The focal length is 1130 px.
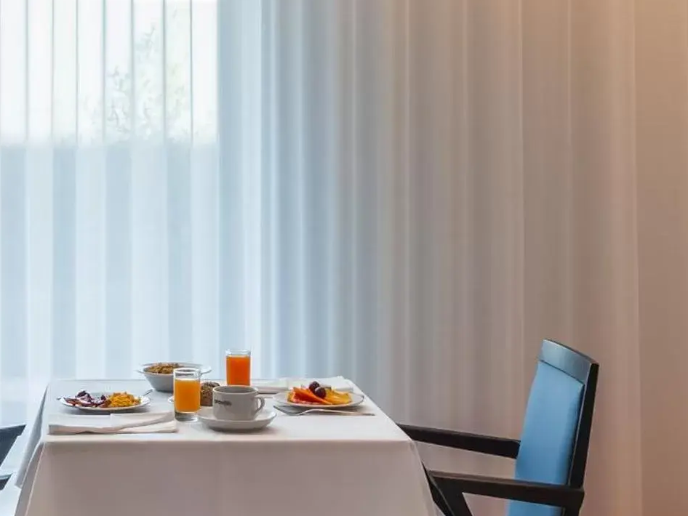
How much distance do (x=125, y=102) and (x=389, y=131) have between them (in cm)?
79

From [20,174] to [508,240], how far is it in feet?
4.84

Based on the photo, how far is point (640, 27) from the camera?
11.7 feet

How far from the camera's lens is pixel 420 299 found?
11.3 feet

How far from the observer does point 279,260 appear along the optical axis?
11.1ft

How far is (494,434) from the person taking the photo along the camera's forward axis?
3403mm

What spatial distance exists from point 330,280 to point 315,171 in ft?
1.08

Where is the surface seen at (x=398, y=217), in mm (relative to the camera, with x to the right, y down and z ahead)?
(157, -120, 3431)

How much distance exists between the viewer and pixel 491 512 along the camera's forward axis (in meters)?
3.47

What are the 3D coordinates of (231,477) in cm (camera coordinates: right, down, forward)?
(-21, 41, 206)

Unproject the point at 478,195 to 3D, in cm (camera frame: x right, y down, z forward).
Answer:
(40, -18, 348)

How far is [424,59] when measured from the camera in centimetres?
345

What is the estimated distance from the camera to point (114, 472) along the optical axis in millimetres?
2022

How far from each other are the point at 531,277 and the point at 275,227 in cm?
79

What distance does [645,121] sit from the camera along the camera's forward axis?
11.7ft

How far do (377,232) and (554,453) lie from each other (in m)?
1.14

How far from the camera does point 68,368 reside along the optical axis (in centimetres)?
328

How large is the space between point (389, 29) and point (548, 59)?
0.48 m
